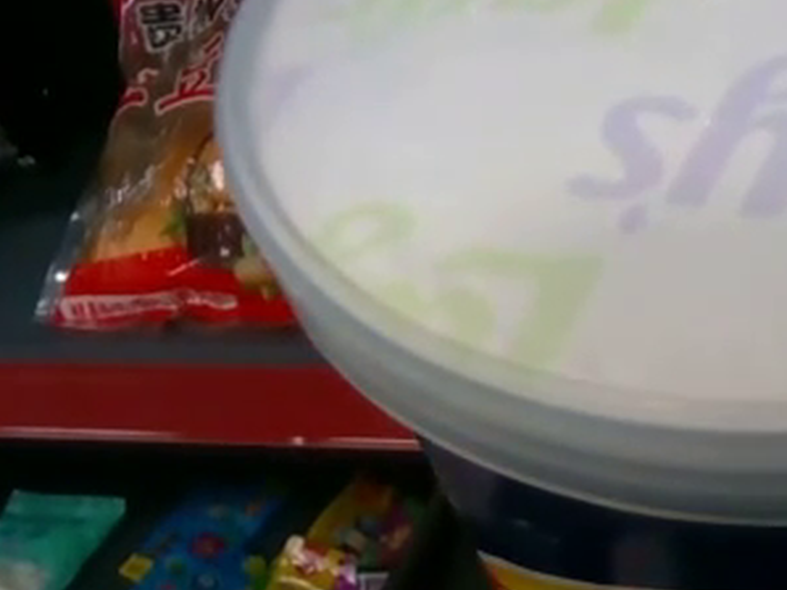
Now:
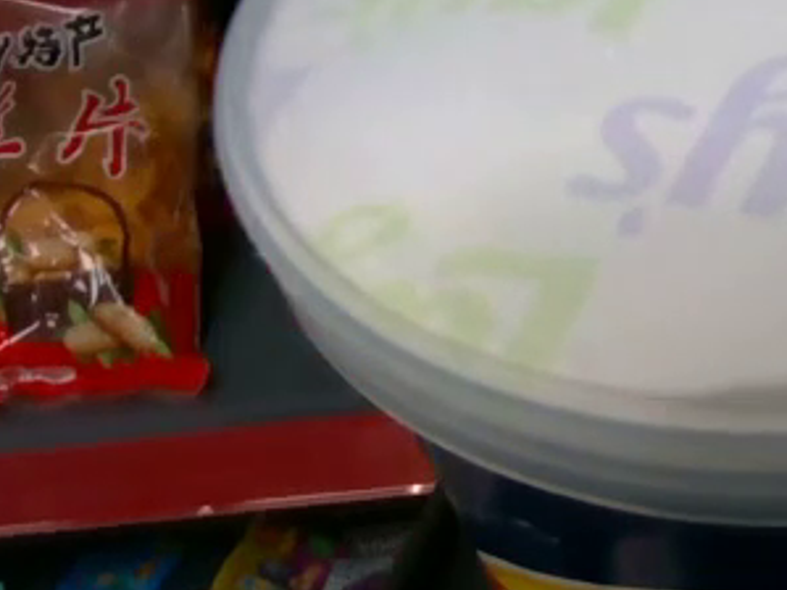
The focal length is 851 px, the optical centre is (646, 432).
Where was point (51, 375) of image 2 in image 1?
[216, 300]
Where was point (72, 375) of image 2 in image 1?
[234, 303]
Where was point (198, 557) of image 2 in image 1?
[300, 503]
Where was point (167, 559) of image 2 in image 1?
[272, 501]
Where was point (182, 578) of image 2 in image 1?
[284, 520]
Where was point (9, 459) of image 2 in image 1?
[171, 371]
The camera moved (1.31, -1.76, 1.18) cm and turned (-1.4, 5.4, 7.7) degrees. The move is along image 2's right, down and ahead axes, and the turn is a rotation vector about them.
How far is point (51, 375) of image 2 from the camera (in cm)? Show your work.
Match in image 1: (216, 300)
Lens distortion: too large to triangulate
Depth ≈ 39.5 cm
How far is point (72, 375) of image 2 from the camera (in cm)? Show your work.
Match in image 1: (234, 303)
Lens distortion: too large to triangulate
Depth ≈ 39.4 cm
